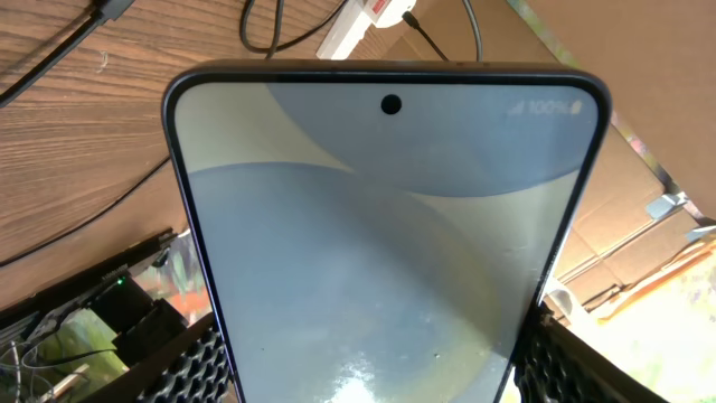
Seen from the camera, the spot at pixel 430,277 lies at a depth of 7.7 cm.
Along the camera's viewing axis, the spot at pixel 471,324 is 8.4 cm out.
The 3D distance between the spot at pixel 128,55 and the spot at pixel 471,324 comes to 26.3 cm.
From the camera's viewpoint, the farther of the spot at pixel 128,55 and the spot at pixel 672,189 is the spot at pixel 672,189.
